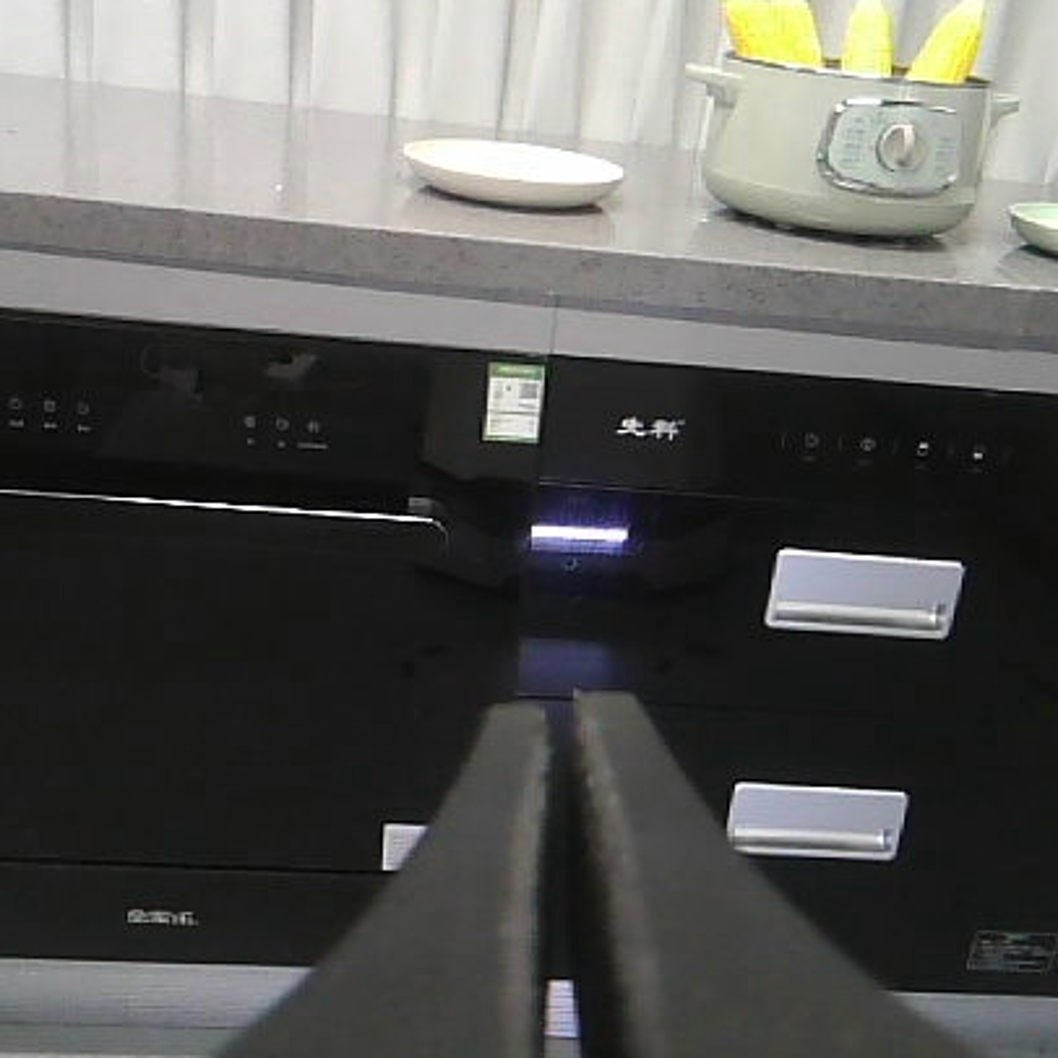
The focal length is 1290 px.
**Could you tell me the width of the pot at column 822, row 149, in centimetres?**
12.9 centimetres.

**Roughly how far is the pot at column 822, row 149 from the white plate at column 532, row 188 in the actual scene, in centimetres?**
25.0 centimetres.

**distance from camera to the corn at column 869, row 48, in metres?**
1.214 metres.

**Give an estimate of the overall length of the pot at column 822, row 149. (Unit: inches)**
9.5 inches.

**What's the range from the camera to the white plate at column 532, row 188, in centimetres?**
111.9 centimetres.

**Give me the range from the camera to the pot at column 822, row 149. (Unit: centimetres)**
111.1 centimetres.

